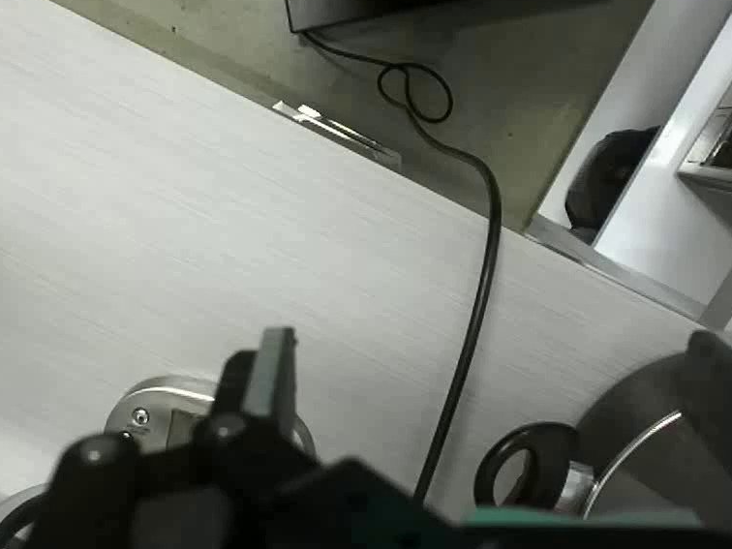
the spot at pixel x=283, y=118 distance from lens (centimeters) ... 51.6
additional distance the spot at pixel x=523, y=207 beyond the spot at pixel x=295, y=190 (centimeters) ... 94.1
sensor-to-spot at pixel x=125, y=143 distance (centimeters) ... 52.8
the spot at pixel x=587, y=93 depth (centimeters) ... 141.4
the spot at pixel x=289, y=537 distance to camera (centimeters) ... 9.5
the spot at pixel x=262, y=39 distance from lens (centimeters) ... 144.8
